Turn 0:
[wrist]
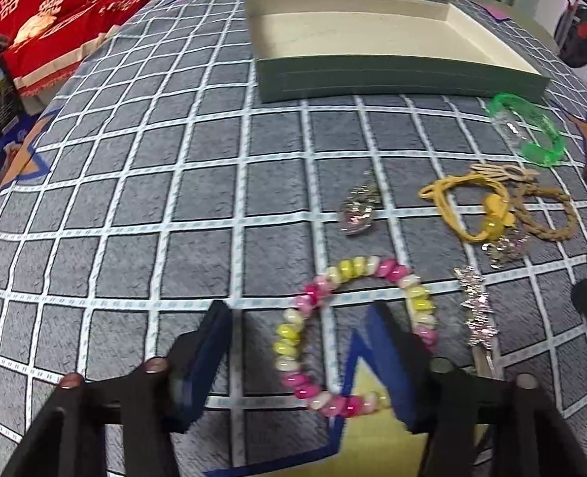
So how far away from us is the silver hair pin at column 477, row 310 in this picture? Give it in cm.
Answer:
approx. 11.6 cm
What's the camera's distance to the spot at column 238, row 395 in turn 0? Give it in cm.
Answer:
approx. 10.9 cm
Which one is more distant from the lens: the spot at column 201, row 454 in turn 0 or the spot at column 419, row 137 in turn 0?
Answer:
the spot at column 419, row 137 in turn 0
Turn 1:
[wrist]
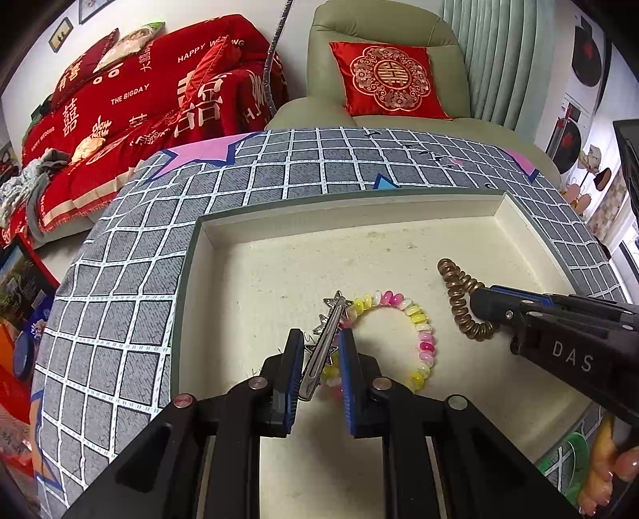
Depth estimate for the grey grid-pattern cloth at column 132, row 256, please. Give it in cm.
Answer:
approx. 18.7 cm
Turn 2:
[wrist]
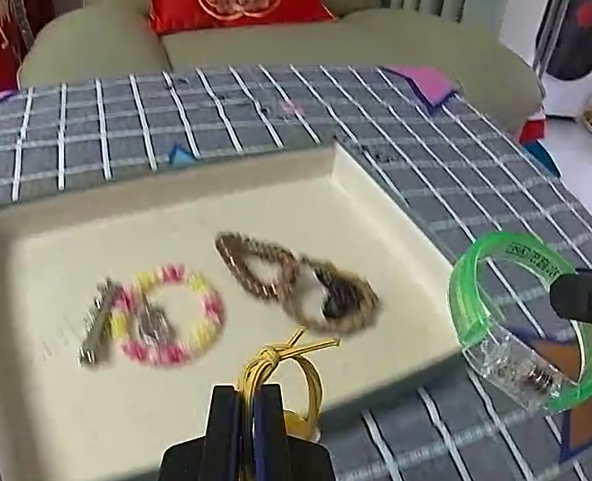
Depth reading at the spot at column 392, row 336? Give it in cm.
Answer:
approx. 31.4 cm
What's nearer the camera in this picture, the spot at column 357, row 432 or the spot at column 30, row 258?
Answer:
the spot at column 357, row 432
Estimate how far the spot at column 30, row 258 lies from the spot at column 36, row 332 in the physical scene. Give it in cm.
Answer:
approx. 6.5 cm
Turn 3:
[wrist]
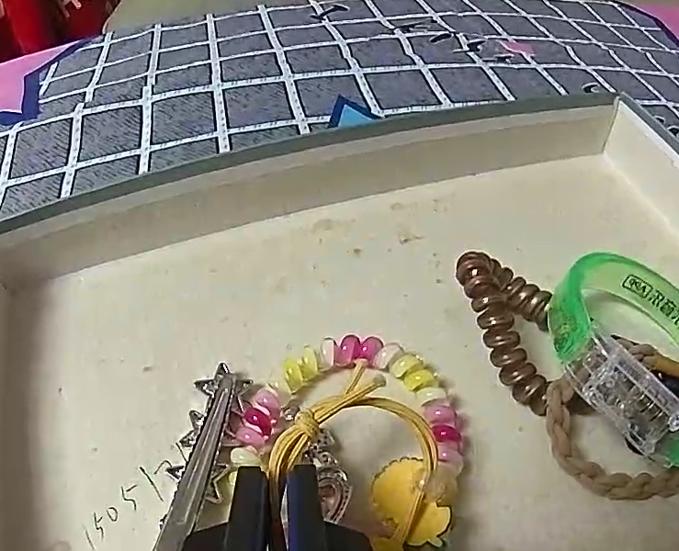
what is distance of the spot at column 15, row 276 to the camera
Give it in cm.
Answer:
approx. 19.0 cm
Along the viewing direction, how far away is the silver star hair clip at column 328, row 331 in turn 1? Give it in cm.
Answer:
approx. 12.8 cm
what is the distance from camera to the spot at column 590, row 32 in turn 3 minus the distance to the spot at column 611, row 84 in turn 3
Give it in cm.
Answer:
approx. 6.1 cm
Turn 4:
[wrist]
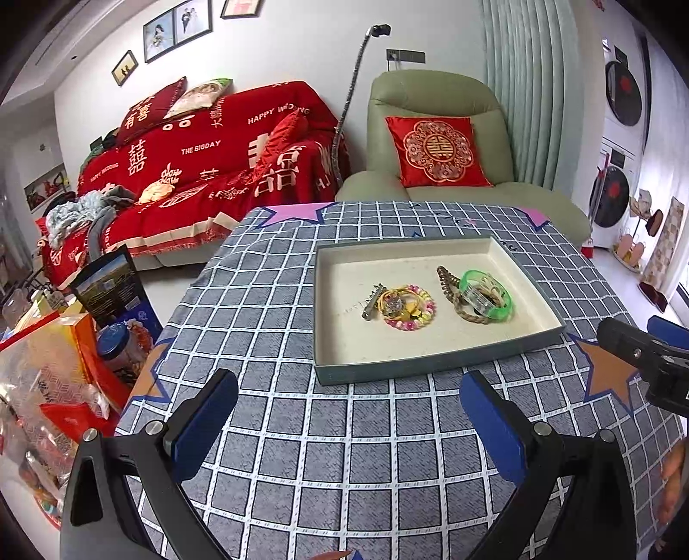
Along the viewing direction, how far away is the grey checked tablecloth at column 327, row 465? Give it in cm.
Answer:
approx. 18.7 cm
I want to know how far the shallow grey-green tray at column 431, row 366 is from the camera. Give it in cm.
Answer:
approx. 23.8 cm
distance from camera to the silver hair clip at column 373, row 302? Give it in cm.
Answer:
approx. 31.6 cm
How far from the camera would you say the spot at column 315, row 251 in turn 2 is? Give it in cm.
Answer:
approx. 36.1 cm
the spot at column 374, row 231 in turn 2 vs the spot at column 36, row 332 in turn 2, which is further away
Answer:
the spot at column 374, row 231 in turn 2
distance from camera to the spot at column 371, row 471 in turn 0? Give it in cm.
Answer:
approx. 9.1 cm
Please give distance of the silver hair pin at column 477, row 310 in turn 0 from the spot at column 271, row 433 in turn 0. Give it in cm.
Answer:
approx. 10.2 cm
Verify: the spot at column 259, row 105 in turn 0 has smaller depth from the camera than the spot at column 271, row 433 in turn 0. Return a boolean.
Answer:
false
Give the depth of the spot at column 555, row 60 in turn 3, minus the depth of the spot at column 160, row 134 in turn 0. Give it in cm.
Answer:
15.0 cm
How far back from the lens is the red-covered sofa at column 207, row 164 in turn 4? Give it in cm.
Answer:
approx. 135.2 cm
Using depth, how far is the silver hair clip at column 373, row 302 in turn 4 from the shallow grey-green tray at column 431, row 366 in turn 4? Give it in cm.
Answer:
approx. 10.9 cm
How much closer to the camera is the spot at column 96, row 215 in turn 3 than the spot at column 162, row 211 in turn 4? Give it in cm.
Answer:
85.6 cm
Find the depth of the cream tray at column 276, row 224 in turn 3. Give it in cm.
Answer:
approx. 21.9 cm
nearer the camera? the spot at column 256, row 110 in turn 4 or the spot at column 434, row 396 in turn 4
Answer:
the spot at column 434, row 396 in turn 4
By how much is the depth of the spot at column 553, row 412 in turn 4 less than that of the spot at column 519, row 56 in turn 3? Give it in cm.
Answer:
14.5 cm
